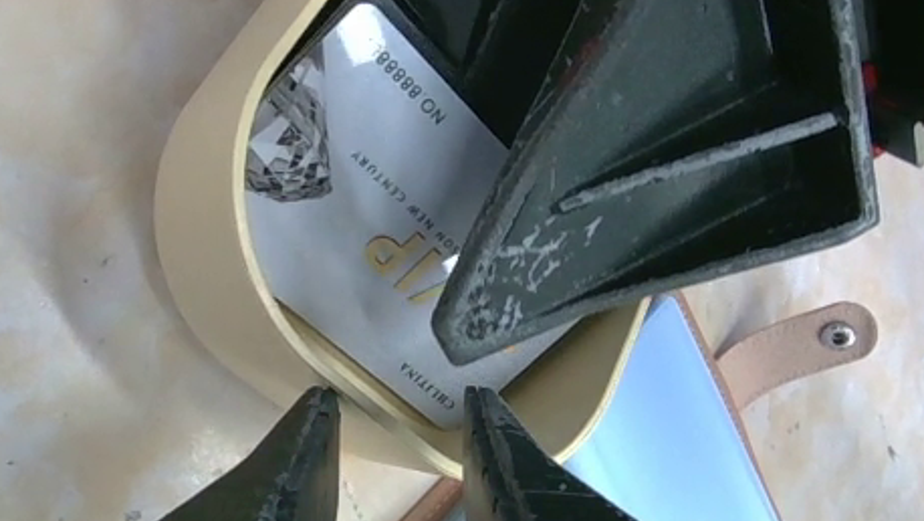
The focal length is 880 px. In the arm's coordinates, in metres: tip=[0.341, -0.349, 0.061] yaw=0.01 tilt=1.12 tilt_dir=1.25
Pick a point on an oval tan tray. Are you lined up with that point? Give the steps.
Oval tan tray: pixel (275, 352)
Going straight down, the gripper lands at: (386, 410)
Error right in the image ≈ -0.020 m
Error up in the image ≈ 0.009 m
Image right, in the arm's axes = (cos(yaw), sin(yaw)) = (cos(0.01), sin(0.01)) = (1.000, 0.010)
Image up, in the arm's axes = (-sin(yaw), cos(yaw)) = (-0.010, 1.000)
Move = error right × image right + error up × image up = -0.020 × (1.000, 0.010) + 0.009 × (-0.010, 1.000) = (-0.020, 0.009) m
Goal = tip + move = (0.341, -0.349) + (-0.020, 0.009) = (0.321, -0.340) m
Distance to move = √((-0.020)² + 0.009²) = 0.022 m
Lined up (within 0.02 m)? 0.022 ≥ 0.02, so no
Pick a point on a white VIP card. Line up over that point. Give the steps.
White VIP card: pixel (376, 156)
Going straight down, the gripper lands at: (386, 410)
Error right in the image ≈ 0.004 m
Error up in the image ≈ 0.050 m
Image right, in the arm's axes = (cos(yaw), sin(yaw)) = (cos(0.01), sin(0.01)) = (1.000, 0.010)
Image up, in the arm's axes = (-sin(yaw), cos(yaw)) = (-0.010, 1.000)
Move = error right × image right + error up × image up = 0.004 × (1.000, 0.010) + 0.050 × (-0.010, 1.000) = (0.004, 0.050) m
Goal = tip + move = (0.341, -0.349) + (0.004, 0.050) = (0.345, -0.299) m
Distance to move = √(0.004² + 0.050²) = 0.050 m
Lined up to begin with (within 0.02 m)? 0.050 ≥ 0.02, so no
